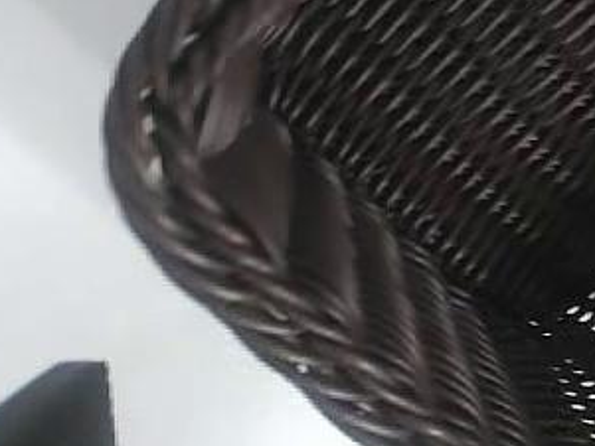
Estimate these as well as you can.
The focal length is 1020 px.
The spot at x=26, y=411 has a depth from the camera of 11 centimeters.
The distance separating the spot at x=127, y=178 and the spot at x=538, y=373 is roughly 16 centimeters.
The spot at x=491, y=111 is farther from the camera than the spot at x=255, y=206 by 10 centimeters.
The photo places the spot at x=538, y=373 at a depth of 30 centimeters.
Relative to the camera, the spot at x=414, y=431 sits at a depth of 21 centimeters.
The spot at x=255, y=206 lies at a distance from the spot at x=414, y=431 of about 6 centimeters.
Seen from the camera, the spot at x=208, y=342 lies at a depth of 31 centimeters.
